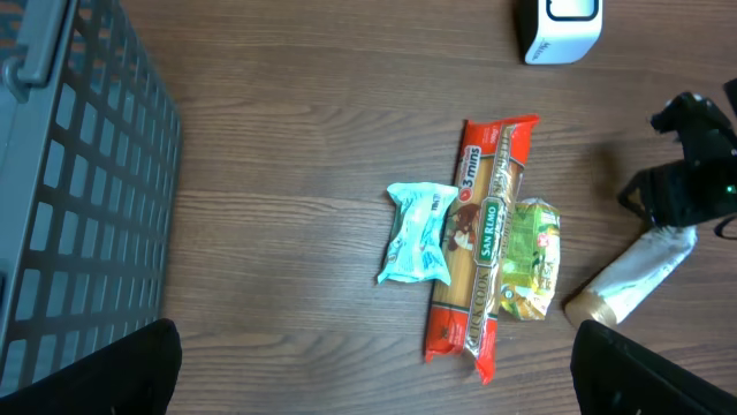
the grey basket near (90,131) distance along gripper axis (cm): 18.0
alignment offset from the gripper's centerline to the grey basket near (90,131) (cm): left 19.3, then up 0.8
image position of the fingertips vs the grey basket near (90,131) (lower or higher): lower
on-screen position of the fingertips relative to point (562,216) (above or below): below
